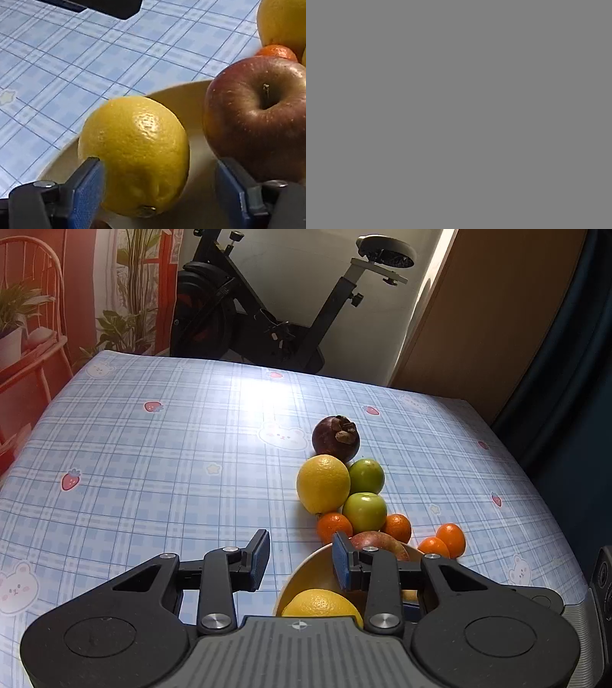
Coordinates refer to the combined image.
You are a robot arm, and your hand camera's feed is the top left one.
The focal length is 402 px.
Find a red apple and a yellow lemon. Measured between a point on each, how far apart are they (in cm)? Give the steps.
Red apple: pixel (267, 116), depth ≈ 16.6 cm
Yellow lemon: pixel (139, 153), depth ≈ 17.3 cm
Gap in the image plane ≈ 5.8 cm
Depth gap = 17.3 - 16.6 = 0.7 cm
Straight-line distance = sqrt(gap in the image plane^2 + depth gap^2) = sqrt(5.8^2 + 0.7^2) = 5.8 cm
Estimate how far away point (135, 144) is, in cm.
17.6
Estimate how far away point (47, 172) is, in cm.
20.7
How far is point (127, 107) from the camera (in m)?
0.191
